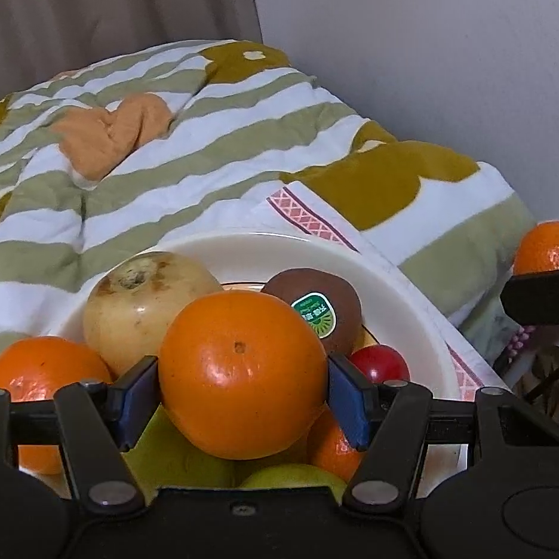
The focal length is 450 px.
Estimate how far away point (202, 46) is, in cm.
100.6
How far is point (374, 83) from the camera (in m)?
0.87
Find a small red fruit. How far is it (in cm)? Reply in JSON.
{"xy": [380, 364], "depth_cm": 18.9}
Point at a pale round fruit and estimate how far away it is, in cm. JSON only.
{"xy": [147, 307], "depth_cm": 18.4}
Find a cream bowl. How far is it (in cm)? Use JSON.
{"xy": [398, 289], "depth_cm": 21.5}
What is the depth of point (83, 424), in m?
0.09
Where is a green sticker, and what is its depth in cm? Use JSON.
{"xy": [315, 301], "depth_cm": 19.8}
